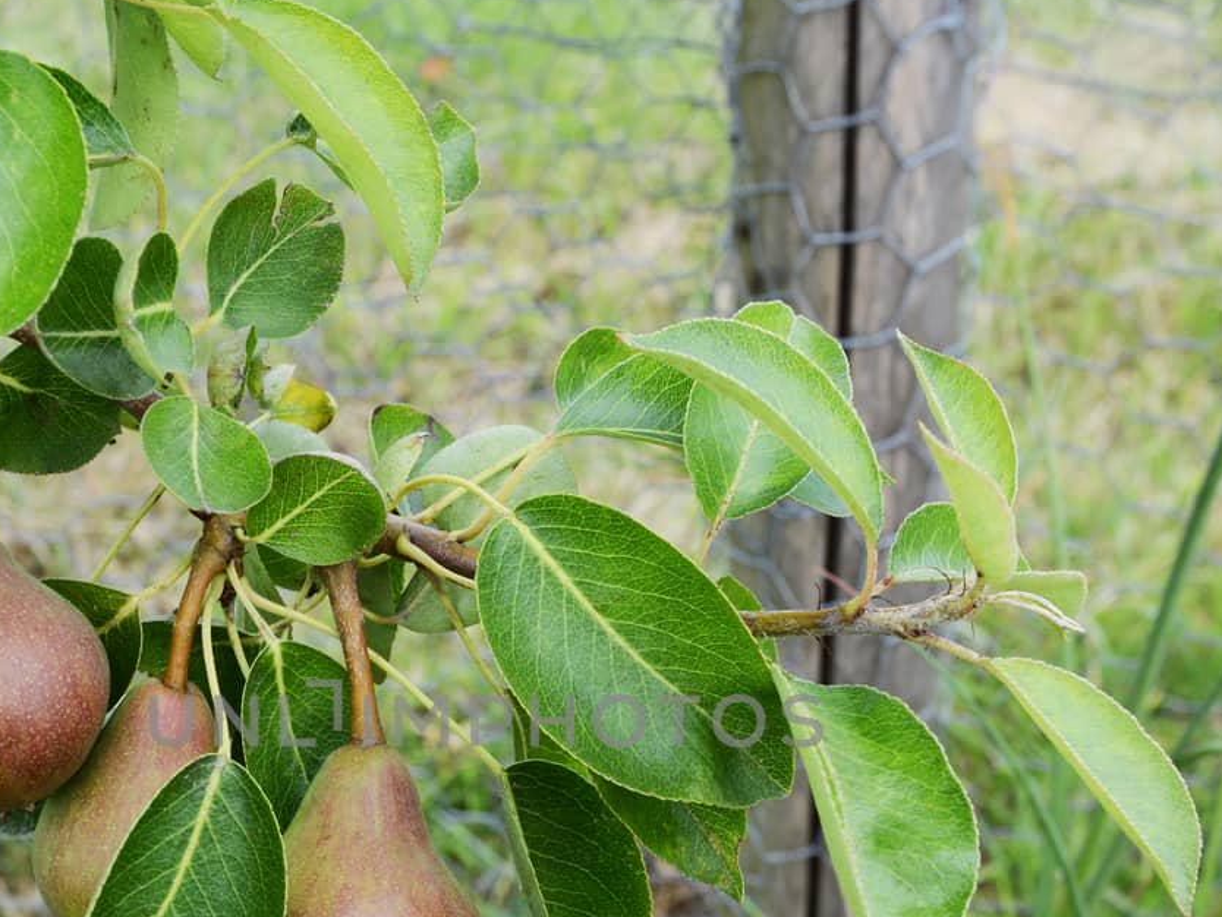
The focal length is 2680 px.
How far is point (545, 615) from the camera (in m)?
0.565
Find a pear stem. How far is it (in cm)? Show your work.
Pixel: (355, 651)
Edges: (339, 564), (369, 744)
Span in pixels = √((369 − 339)² + (744 − 564)²) = 182 px
True span ≈ 4.0 cm
Depth = focal length × true span / span in pixels = 2680 × 4.0 / 182 = 58.9 cm
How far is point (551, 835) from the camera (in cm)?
61.2
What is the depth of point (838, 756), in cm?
54.9
